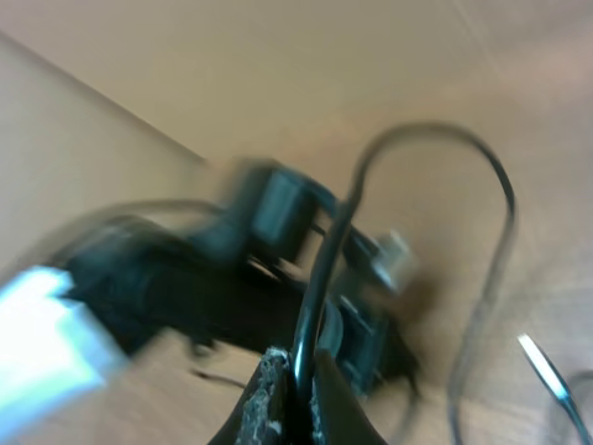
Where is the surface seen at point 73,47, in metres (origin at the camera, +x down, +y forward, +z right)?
(-0.300, 0.691, -0.381)

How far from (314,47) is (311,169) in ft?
0.571

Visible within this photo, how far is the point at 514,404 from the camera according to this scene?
29.2cm

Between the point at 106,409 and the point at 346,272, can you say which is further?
the point at 106,409

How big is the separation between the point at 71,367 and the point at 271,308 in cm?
11.9

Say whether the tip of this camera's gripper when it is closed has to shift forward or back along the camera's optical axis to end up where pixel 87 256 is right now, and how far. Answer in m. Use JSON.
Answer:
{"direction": "forward", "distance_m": 0.117}

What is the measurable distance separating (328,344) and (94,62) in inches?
27.00

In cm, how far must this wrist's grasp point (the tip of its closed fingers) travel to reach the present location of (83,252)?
17.2

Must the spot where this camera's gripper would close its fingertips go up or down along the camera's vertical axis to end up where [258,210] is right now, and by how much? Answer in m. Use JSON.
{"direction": "up", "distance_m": 0.042}

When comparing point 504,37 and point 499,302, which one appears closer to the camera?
point 499,302

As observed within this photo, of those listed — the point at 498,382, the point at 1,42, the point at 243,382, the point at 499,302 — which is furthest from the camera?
the point at 1,42

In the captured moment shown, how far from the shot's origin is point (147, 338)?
0.219 m

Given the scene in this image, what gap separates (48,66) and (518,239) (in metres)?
0.863

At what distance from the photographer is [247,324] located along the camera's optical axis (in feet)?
0.859

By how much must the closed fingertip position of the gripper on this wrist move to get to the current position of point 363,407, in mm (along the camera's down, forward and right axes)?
(145, 291, 63)

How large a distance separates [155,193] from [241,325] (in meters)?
0.747

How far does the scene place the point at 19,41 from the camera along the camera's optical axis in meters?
0.720

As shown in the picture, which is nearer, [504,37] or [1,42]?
[504,37]

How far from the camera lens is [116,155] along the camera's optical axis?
34.70 inches

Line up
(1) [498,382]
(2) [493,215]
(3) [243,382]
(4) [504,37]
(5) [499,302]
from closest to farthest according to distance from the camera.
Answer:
1. (1) [498,382]
2. (5) [499,302]
3. (2) [493,215]
4. (4) [504,37]
5. (3) [243,382]

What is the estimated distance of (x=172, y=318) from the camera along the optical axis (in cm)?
22.5

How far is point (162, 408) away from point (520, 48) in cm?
71.5

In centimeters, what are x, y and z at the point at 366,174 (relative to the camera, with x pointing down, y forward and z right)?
(-6.1, 51.5, 9.1)

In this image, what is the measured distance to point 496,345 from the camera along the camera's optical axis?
12.52 inches

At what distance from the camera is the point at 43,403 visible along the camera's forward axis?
0.662 feet

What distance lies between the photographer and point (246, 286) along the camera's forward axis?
26.1 centimetres

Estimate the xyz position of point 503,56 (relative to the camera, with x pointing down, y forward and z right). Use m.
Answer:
(-0.180, 0.424, 0.225)
